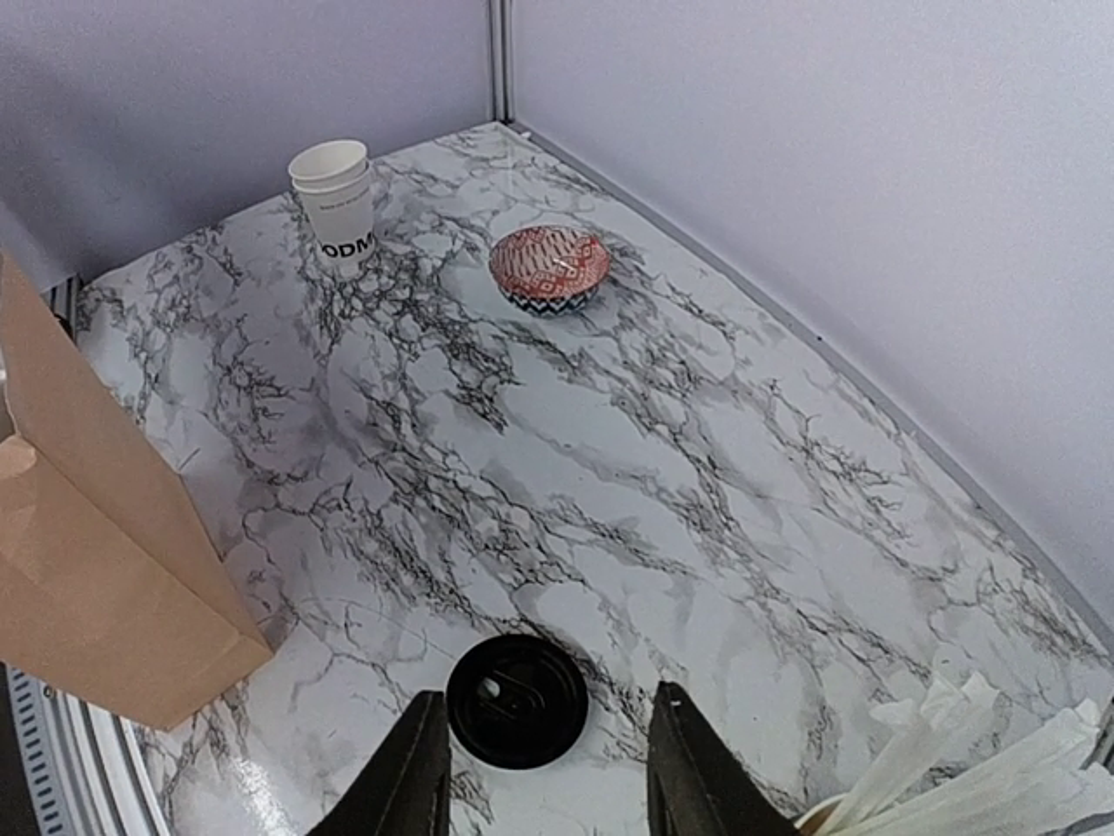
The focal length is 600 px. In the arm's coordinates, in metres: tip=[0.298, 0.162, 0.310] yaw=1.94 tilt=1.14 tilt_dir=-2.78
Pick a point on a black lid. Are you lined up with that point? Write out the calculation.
Black lid: at (516, 695)
Spot straight below the gripper: (533, 799)
Offset right in the image ≈ -0.011 m
Offset up in the image ≈ 0.070 m
Image right, in the arm's axes = (cos(yaw), sin(yaw)) = (cos(1.94), sin(1.94)) = (-0.361, 0.933)
Image up, in the arm's axes = (-sin(yaw), cos(yaw)) = (-0.933, -0.361)
Move = offset right · image right + offset up · image up = -0.011 · (-0.361, 0.933) + 0.070 · (-0.933, -0.361) = (-0.061, -0.036) m
Goal = tip + move = (0.298, 0.162) + (-0.061, -0.036) = (0.237, 0.126) m
Length of the move = √((-0.061)² + (-0.036)²) = 0.071 m
Lined up (within 0.02 m)? 0.071 ≥ 0.02, so no
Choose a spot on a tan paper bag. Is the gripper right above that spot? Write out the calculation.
Tan paper bag: at (122, 608)
Spot straight below the gripper: (533, 799)
Offset right in the image ≈ -0.216 m
Offset up in the image ≈ 0.062 m
Image right, in the arm's axes = (cos(yaw), sin(yaw)) = (cos(1.94), sin(1.94)) = (-0.361, 0.933)
Image up, in the arm's axes = (-sin(yaw), cos(yaw)) = (-0.933, -0.361)
Move = offset right · image right + offset up · image up = -0.216 · (-0.361, 0.933) + 0.062 · (-0.933, -0.361) = (0.020, -0.224) m
Goal = tip + move = (0.298, 0.162) + (0.020, -0.224) = (0.318, -0.062) m
Length of the move = √(0.020² + (-0.224)²) = 0.225 m
Lined up (within 0.02 m)? 0.225 ≥ 0.02, so no
